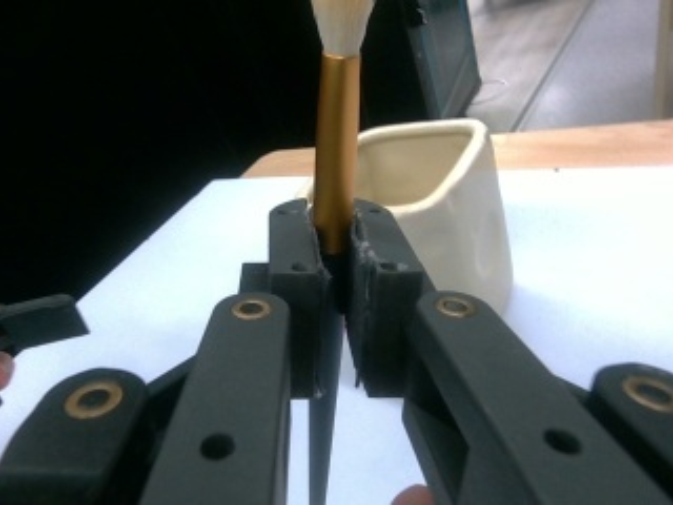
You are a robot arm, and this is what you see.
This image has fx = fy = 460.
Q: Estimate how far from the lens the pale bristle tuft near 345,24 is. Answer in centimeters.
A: 9 centimeters
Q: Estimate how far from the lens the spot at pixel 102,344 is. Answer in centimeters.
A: 39 centimeters
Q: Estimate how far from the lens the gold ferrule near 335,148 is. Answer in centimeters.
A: 10 centimeters
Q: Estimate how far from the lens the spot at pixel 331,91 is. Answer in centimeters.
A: 10 centimeters
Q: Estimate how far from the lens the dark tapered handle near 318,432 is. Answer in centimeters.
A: 12 centimeters
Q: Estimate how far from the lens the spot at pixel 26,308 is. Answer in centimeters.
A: 22 centimeters
